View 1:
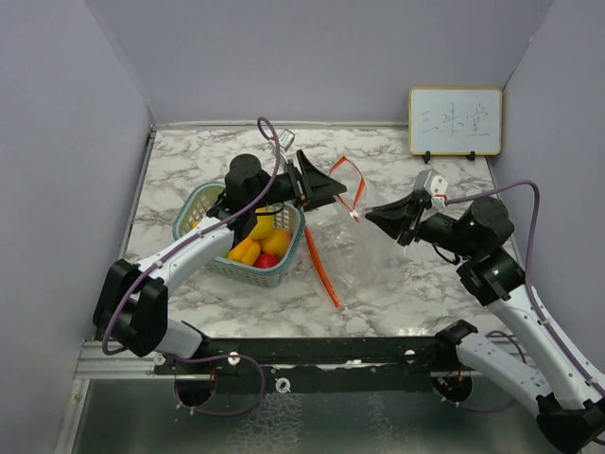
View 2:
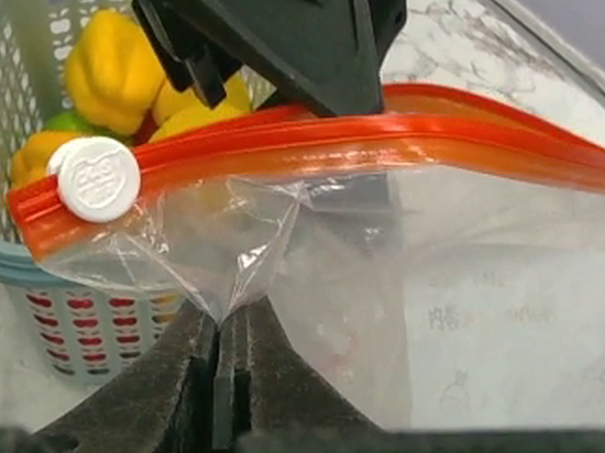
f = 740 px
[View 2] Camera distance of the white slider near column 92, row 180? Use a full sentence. In camera coordinates, the white slider near column 92, row 180 has a depth of 13.5 centimeters.
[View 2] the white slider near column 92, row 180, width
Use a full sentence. Edge to edge, the white slider near column 92, row 180 spans 1.5 centimeters.
